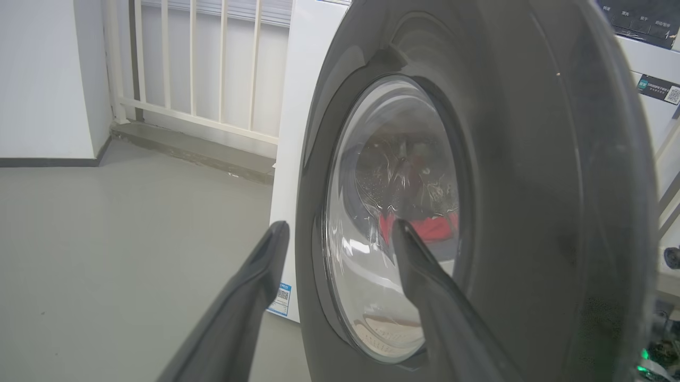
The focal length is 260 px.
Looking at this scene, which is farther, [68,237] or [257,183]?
[257,183]

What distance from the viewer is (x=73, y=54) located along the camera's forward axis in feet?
3.494

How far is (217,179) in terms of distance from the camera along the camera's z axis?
4.610ft

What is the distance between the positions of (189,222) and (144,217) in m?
0.171

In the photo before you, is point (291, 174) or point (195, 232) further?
point (195, 232)

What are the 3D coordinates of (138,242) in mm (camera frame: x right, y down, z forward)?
(-690, 127, 856)

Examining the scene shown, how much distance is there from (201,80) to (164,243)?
940 millimetres

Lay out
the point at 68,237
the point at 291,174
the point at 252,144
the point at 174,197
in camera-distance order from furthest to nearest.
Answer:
the point at 252,144, the point at 174,197, the point at 68,237, the point at 291,174

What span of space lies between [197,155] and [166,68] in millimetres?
487

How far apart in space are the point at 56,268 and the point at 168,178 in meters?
0.714

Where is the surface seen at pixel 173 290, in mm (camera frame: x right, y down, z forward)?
(-470, 241, 711)

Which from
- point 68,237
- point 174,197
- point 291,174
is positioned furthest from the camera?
point 174,197

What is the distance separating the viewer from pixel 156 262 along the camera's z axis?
78.7 centimetres

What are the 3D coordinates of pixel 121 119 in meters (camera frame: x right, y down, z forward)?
(-1.349, -0.525, 1.521)

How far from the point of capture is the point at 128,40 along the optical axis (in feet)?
4.314

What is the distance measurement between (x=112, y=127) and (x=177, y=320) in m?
1.517

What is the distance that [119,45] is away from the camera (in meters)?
1.329

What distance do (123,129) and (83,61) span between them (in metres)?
0.459

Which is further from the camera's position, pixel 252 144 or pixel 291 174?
pixel 252 144

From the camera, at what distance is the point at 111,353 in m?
0.528

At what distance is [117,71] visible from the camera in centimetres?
137.8

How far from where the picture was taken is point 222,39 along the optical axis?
1235mm

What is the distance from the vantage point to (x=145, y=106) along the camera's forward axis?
4.795 ft
